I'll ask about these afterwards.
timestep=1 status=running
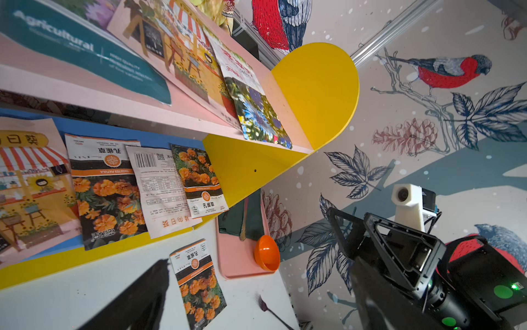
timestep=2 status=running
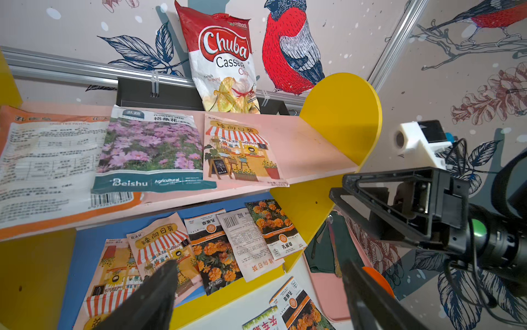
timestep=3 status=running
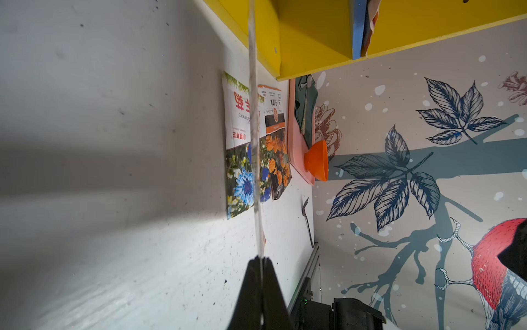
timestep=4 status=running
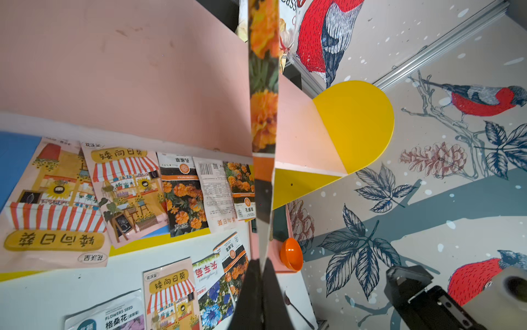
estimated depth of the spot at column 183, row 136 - 0.118m
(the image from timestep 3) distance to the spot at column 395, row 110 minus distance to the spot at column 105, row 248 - 0.516m
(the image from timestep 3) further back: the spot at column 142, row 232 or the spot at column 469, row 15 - the spot at column 469, row 15
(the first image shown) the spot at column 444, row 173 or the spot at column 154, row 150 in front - the spot at column 154, row 150
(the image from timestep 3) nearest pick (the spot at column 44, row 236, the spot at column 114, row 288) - the spot at column 44, row 236
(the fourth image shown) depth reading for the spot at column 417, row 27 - 0.567m
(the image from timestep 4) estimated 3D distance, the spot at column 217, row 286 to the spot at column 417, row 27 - 0.927m
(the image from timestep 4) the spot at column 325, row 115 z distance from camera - 0.457m
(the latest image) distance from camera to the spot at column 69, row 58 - 0.088m
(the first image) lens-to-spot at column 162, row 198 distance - 0.358m
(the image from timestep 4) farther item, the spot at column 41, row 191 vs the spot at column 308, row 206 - the spot at column 308, row 206
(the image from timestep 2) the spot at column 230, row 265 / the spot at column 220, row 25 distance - 0.475m
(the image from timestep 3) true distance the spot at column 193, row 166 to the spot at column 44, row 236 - 0.089m
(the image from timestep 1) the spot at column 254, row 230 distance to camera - 0.735m
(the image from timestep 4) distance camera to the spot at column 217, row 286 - 0.504m
